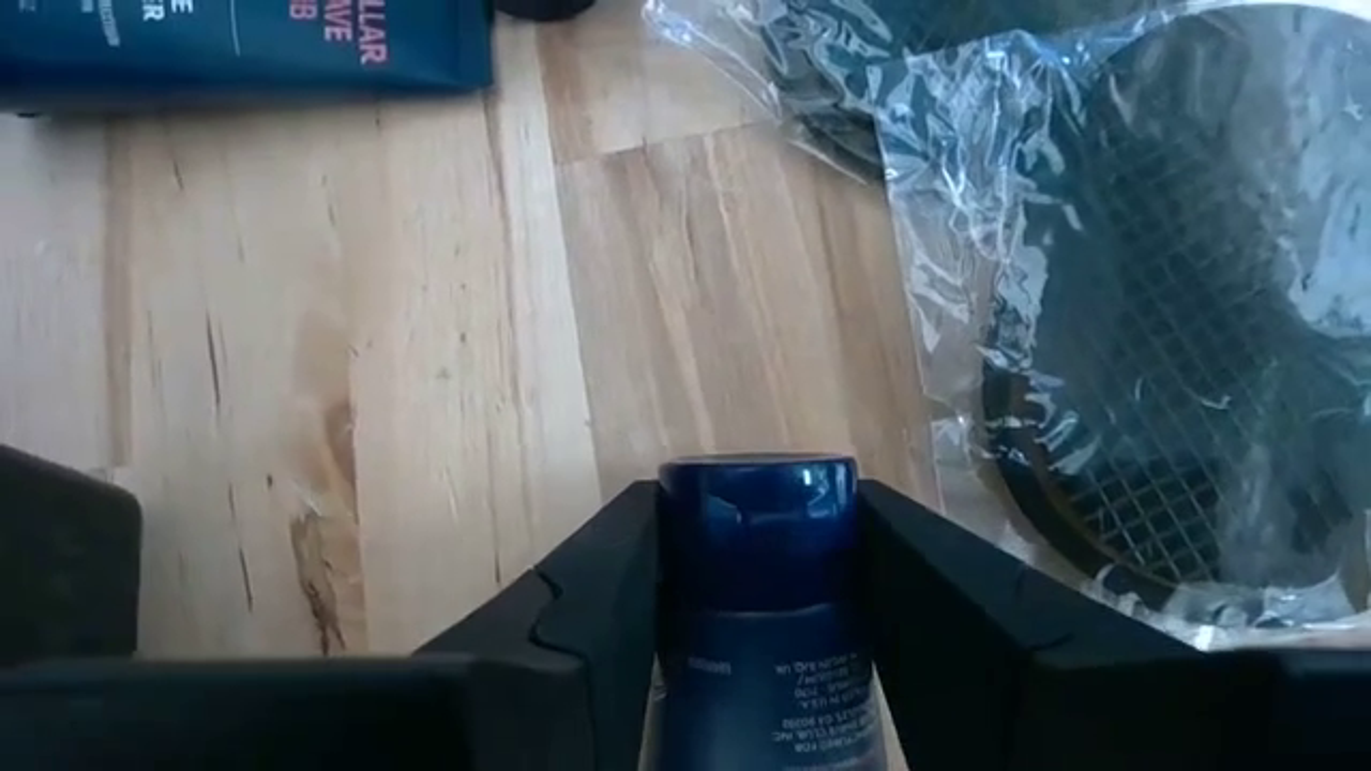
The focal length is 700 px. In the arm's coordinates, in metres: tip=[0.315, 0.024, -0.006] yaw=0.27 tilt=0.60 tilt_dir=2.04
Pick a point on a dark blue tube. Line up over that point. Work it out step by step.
Dark blue tube: pixel (755, 590)
Where the gripper would land: (767, 503)
Error right in the picture ≈ -0.001 m
Error up in the picture ≈ -0.012 m
Picture right, in the arm's axes = (cos(yaw), sin(yaw)) = (cos(0.27), sin(0.27)) = (0.964, 0.267)
Picture up, in the arm's axes = (-sin(yaw), cos(yaw)) = (-0.267, 0.964)
Move = error right × picture right + error up × picture up = -0.001 × (0.964, 0.267) + (-0.012) × (-0.267, 0.964) = (0.002, -0.012) m
New position = tip + move = (0.315, 0.024) + (0.002, -0.012) = (0.317, 0.012) m
Length of the move = √(0.002² + (-0.012)²) = 0.012 m
Lined up to begin with (within 0.02 m)? 0.012 < 0.02, so yes
